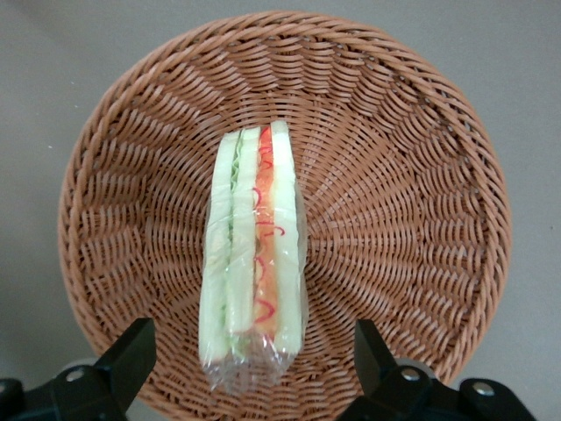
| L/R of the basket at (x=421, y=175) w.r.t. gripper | Right. |
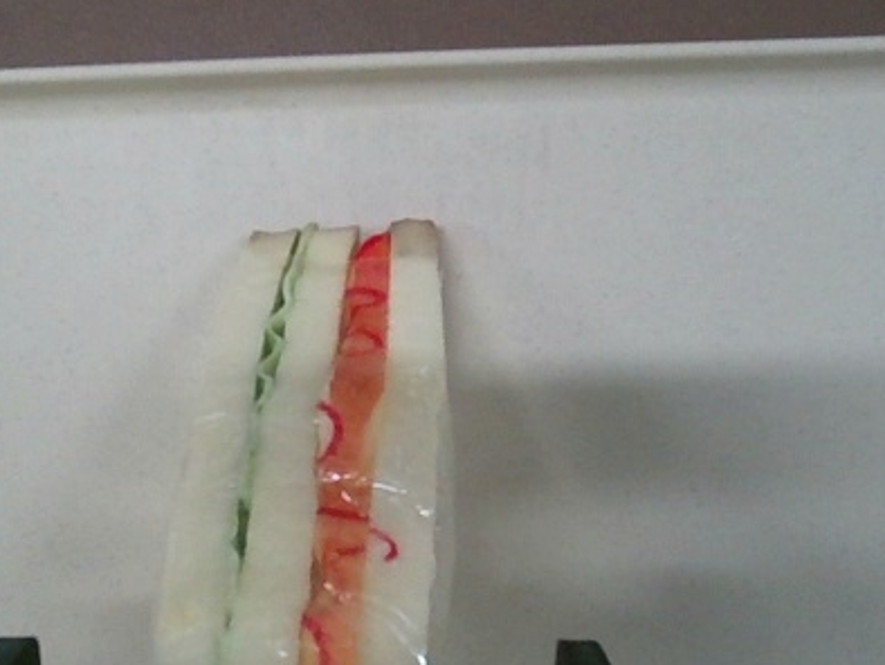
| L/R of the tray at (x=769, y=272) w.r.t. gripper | Right. |
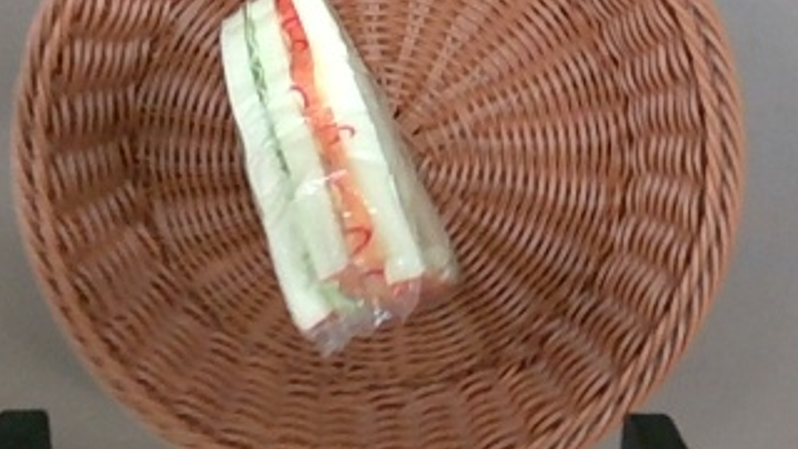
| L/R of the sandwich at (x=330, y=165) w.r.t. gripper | Left. |
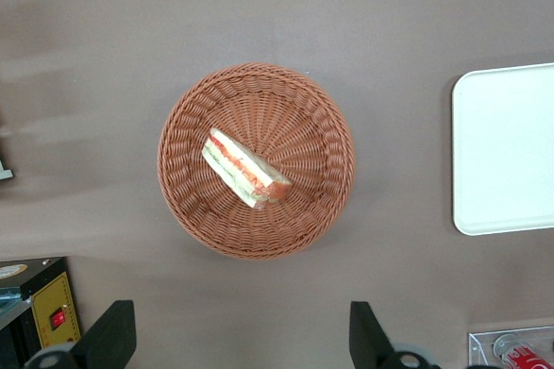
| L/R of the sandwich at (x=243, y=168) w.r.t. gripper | Left. |
